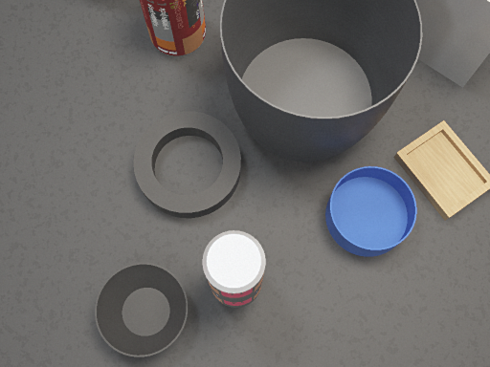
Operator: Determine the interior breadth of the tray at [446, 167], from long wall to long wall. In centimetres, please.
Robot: 5
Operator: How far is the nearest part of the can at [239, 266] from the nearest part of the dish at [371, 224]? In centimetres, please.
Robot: 9
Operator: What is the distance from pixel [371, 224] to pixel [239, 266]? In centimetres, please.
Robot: 20
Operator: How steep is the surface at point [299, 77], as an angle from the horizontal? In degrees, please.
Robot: 0
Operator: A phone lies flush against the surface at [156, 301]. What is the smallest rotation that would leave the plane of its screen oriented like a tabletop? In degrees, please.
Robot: 0
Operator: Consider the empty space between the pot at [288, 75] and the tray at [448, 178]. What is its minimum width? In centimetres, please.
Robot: 4
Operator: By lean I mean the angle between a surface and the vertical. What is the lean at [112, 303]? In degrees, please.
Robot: 35
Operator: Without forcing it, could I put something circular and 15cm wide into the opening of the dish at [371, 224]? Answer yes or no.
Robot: No
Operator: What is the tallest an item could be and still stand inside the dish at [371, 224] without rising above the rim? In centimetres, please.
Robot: 3
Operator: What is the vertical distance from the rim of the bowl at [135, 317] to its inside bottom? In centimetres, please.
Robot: 3
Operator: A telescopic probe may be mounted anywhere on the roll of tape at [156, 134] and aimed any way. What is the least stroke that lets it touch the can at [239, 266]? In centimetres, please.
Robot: 5
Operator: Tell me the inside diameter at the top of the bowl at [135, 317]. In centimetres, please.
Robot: 9
